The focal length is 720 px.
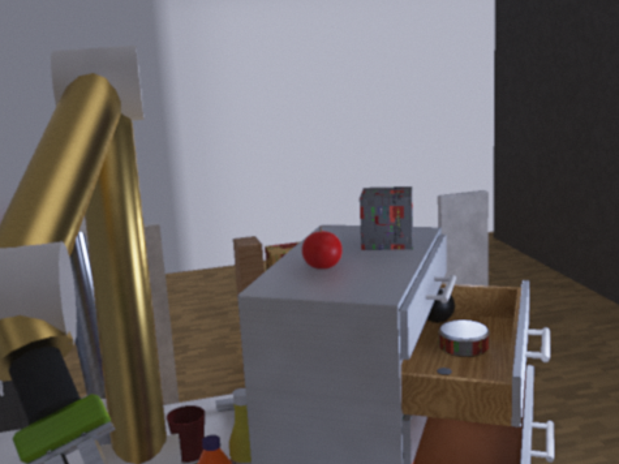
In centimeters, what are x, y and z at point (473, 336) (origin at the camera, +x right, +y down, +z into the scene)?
(27.5, 17.6, 121.7)

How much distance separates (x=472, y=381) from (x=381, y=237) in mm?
338

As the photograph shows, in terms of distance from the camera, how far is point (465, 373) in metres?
1.165

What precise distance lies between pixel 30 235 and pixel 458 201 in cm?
209.9

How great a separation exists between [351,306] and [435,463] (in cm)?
38.3

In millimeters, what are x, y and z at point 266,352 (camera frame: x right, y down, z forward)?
(-65, 182, 1082)

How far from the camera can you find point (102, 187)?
100.4 cm

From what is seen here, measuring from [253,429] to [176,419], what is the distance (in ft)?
1.294

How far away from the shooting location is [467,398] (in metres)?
1.018

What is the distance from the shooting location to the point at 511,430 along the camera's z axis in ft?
4.319

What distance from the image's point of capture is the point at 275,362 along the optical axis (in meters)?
1.082

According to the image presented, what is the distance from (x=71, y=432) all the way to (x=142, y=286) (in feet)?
1.290

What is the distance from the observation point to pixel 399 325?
101.4 cm

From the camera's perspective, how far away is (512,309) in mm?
1376

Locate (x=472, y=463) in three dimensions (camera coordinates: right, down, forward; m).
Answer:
(0.273, 0.388, 1.222)

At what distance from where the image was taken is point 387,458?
1.065 m

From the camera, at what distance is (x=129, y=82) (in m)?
0.987

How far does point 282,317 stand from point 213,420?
635mm
